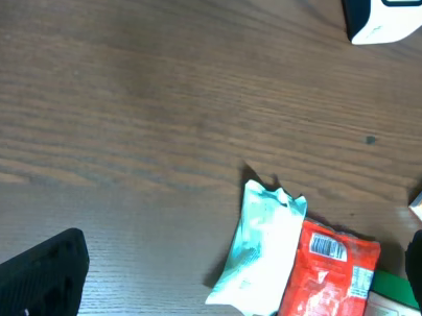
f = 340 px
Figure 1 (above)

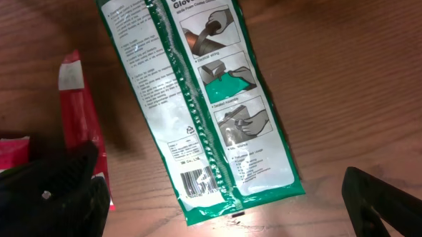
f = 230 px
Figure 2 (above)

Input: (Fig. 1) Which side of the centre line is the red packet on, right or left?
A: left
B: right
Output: B
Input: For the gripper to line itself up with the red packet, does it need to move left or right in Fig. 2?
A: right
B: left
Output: B
